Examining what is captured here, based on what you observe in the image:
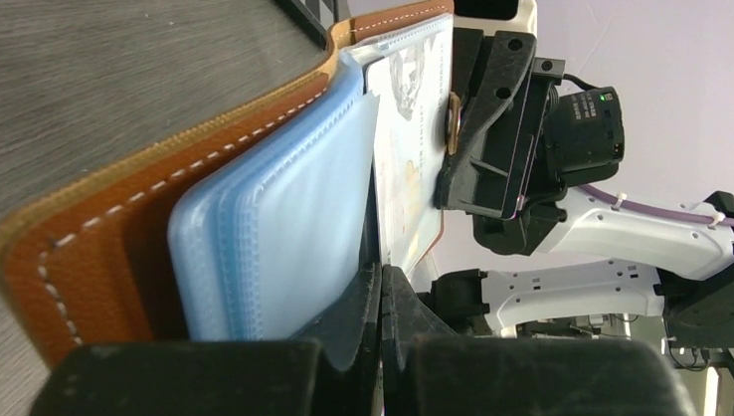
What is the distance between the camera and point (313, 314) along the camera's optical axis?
102 millimetres

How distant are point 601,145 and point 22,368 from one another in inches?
13.73

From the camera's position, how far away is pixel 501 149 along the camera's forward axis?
0.235 metres

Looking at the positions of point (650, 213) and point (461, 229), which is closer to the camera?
point (650, 213)

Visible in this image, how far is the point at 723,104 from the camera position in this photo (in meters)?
0.631

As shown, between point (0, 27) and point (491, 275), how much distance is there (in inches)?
19.76

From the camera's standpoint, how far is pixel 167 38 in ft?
1.015

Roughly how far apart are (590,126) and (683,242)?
0.581ft

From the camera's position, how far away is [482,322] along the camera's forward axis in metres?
0.520

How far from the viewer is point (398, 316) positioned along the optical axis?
91mm

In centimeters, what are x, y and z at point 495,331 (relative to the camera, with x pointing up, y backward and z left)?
(-15.3, -52.1, -16.0)

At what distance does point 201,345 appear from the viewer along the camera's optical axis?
35mm

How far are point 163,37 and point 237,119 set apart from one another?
271mm

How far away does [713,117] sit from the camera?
25.30 inches

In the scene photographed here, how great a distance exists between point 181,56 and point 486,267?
2.401 feet

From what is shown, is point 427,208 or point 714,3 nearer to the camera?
point 427,208

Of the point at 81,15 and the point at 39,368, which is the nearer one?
the point at 39,368

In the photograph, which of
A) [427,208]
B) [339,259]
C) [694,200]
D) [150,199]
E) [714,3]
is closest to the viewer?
[150,199]

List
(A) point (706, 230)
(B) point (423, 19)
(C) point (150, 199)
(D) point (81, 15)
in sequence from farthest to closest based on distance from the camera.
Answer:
1. (A) point (706, 230)
2. (D) point (81, 15)
3. (B) point (423, 19)
4. (C) point (150, 199)

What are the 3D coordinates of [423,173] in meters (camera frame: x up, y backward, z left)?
(0.014, -0.173, -0.023)

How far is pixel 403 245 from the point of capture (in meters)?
0.166

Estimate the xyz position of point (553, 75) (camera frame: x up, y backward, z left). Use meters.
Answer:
(0.076, -0.240, -0.106)

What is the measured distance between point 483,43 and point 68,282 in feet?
0.742
